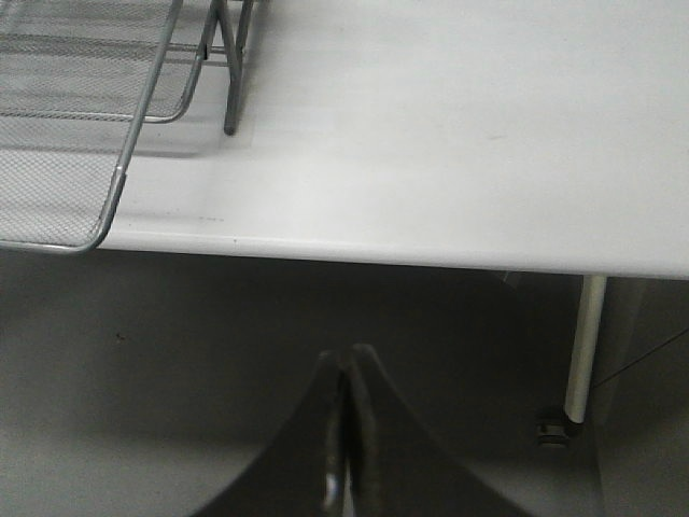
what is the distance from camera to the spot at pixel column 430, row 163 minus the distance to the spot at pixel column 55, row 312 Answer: -0.729 m
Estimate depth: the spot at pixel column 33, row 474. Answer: 1.041 m
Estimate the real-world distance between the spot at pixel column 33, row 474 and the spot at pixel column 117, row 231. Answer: 0.861 m
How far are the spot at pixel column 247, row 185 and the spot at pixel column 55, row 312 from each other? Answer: 0.949 m
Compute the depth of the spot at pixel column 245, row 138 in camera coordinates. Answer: 0.484 m
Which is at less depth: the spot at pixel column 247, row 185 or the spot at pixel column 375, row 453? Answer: the spot at pixel column 375, row 453
